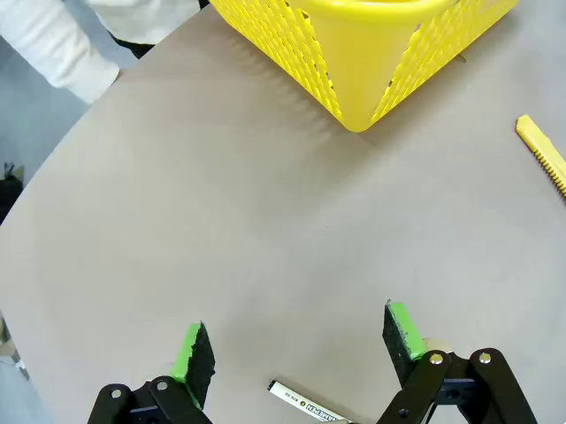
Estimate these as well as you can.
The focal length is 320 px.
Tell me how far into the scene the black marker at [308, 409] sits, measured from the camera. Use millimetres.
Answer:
229 millimetres
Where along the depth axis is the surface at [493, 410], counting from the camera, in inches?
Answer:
2.7 inches
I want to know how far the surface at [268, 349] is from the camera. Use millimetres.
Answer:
242 millimetres
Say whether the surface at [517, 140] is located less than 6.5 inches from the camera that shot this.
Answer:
no
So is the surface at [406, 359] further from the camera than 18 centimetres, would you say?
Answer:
no
